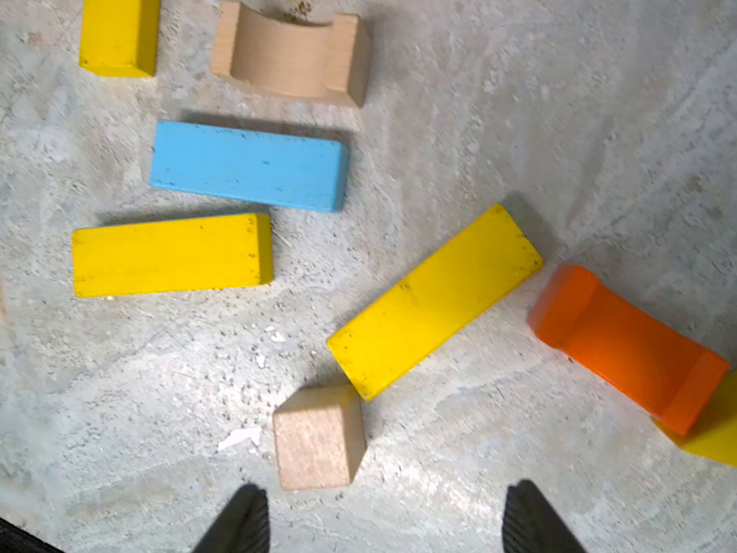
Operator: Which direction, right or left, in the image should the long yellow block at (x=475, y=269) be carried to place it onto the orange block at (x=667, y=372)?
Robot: right
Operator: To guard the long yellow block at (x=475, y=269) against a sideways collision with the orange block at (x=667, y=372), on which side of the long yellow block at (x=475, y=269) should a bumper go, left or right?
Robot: right
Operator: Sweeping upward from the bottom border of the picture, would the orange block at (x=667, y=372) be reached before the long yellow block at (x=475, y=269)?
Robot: yes
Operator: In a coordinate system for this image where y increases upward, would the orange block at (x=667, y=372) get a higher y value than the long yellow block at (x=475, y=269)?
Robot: no
